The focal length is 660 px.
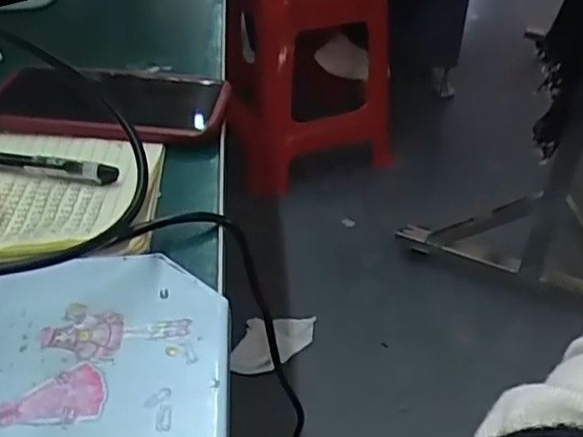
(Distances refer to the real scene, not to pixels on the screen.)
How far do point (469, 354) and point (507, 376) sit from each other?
0.259 feet

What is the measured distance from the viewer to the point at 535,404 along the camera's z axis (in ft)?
0.807

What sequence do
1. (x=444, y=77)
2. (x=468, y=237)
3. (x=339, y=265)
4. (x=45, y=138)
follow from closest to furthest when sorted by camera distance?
(x=45, y=138)
(x=468, y=237)
(x=339, y=265)
(x=444, y=77)

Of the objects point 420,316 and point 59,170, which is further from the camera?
point 420,316

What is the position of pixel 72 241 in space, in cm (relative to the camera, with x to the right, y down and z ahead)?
(-11.7, 1.2, 34.8)

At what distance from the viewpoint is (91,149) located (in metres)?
0.447

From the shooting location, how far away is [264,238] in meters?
1.495

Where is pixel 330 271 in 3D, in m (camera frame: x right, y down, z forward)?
(0.093, 0.126, 1.556)

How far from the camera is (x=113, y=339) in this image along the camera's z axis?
297mm

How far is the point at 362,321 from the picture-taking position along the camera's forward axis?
4.340 ft

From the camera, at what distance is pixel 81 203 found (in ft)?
1.278

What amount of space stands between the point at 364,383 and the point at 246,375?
225 mm

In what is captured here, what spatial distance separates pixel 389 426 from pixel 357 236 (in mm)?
503

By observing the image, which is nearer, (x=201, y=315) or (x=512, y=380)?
(x=201, y=315)

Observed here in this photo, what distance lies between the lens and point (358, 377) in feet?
4.089

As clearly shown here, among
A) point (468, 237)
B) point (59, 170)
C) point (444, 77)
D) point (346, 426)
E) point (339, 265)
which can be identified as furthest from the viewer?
point (444, 77)

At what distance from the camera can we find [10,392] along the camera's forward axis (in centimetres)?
27.4

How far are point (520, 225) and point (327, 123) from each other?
49.2 cm

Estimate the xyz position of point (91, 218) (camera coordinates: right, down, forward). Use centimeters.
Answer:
(-11.5, 0.0, 37.5)

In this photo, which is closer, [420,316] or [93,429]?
[93,429]

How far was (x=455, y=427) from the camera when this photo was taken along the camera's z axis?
1225 millimetres

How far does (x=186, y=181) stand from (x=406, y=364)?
913mm

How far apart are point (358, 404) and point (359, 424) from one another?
3.7cm
